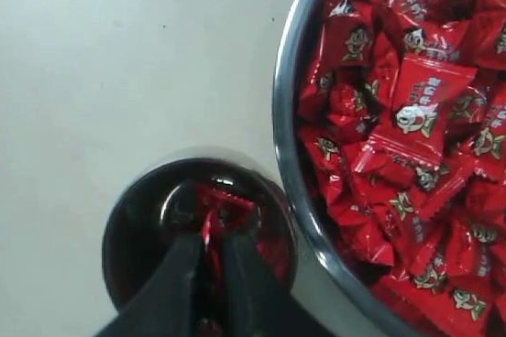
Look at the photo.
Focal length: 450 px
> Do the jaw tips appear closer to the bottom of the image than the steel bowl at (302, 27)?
Yes.
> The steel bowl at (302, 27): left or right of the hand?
Right.
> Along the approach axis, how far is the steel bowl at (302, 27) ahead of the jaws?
Approximately 97 millimetres.
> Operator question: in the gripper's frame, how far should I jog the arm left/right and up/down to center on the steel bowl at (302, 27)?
39 millimetres right, then 51 millimetres up.
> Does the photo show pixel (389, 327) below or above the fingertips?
Below.
